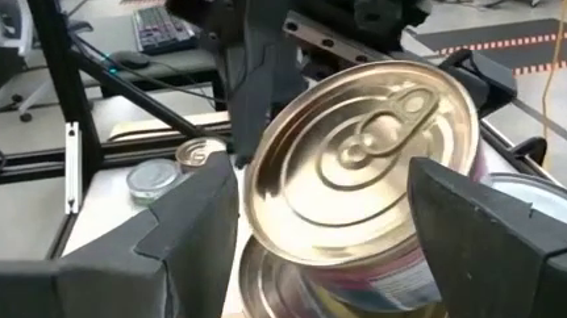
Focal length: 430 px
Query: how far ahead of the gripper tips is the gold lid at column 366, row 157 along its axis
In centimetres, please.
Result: 3.7 cm
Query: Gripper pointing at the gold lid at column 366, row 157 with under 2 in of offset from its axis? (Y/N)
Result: Y
